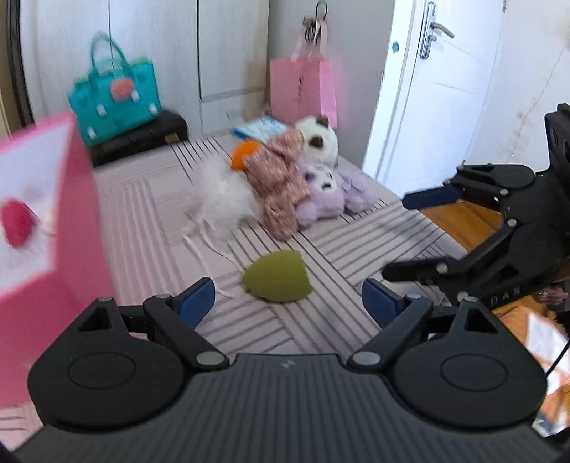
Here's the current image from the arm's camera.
The distance from the camera to pixel column 218, row 131 comes out to 117.6cm.
From the lens, pixel column 157, row 46 is about 75.3cm away.
Pixel column 191, row 191 has a depth from the camera of 31.0cm.
The z-distance from the camera to pixel column 483, row 114 is 114.1cm.
Measured point to point, pixel column 157, row 46 and pixel column 295, row 346 are 105.7cm apart.
Measured point to point, pixel column 218, row 131 and pixel column 191, row 191 are 96.8cm apart.
